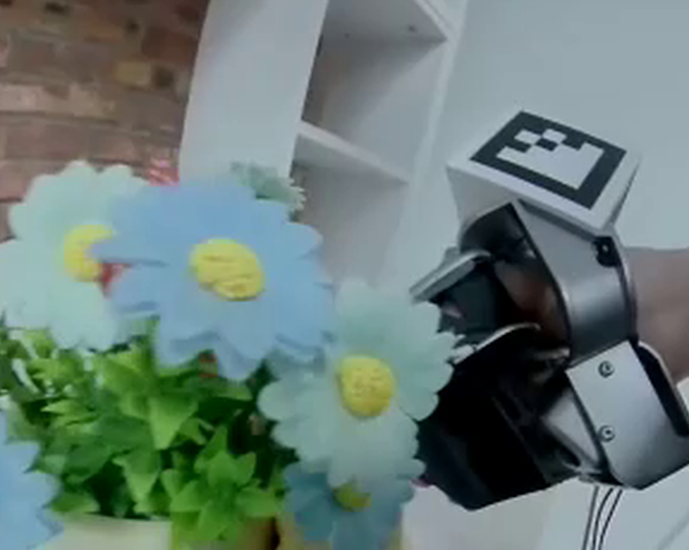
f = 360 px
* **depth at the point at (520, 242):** 0.132 metres
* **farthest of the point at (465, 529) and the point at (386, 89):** the point at (386, 89)
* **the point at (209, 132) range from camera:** 0.485 metres
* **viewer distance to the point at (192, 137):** 0.511 metres
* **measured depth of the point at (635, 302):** 0.103 metres
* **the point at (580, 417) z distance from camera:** 0.106 metres
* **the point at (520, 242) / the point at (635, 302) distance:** 0.045 metres
